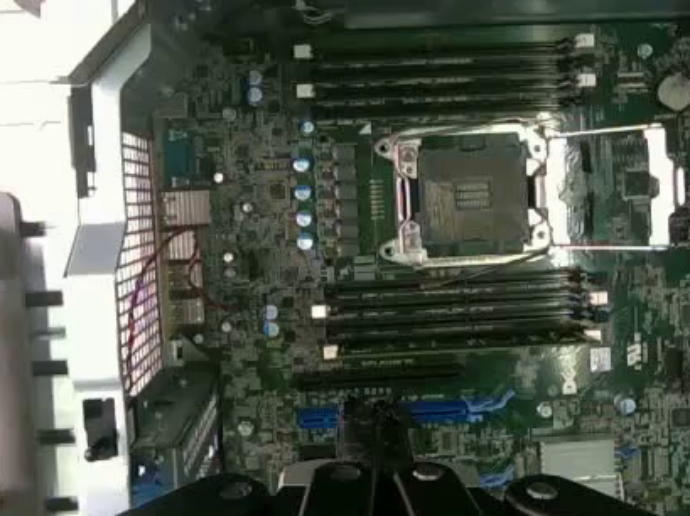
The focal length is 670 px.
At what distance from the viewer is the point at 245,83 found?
13.78 inches

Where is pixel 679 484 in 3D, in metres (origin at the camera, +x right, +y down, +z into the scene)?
(0.188, 0.127, 0.378)

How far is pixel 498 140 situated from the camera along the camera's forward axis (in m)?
0.355

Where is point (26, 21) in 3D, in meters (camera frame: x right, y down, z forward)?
(-0.179, -0.133, 0.362)

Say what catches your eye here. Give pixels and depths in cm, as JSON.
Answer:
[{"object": "open processor socket", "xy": [464, 193], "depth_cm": 35.7}]

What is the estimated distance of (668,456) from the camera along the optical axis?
37.6 centimetres

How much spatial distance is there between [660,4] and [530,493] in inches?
11.92

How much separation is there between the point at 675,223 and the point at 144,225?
25.0cm

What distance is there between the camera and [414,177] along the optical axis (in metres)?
0.356

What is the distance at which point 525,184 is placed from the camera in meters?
0.357

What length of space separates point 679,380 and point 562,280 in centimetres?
8.8

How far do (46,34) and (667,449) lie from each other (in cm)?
36.9

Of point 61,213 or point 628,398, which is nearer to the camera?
point 61,213

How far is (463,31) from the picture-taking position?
34.8cm

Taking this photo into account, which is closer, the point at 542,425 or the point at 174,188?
the point at 174,188

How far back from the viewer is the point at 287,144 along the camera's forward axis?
0.354m

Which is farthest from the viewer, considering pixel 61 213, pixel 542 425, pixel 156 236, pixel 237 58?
pixel 542 425

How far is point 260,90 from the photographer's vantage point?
0.345 metres
